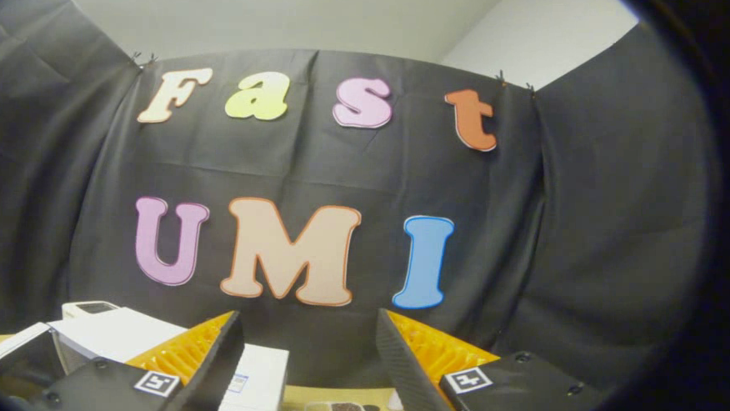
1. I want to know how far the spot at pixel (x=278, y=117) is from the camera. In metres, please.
0.822 m.
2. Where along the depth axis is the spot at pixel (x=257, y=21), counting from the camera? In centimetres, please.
151.5 cm.
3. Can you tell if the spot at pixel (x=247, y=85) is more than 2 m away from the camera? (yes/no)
No.
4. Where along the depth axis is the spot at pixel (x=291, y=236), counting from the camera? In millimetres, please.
733 mm.
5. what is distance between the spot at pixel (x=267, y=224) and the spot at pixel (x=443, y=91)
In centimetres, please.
84.8 cm.
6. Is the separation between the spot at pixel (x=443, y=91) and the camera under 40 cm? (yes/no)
No.
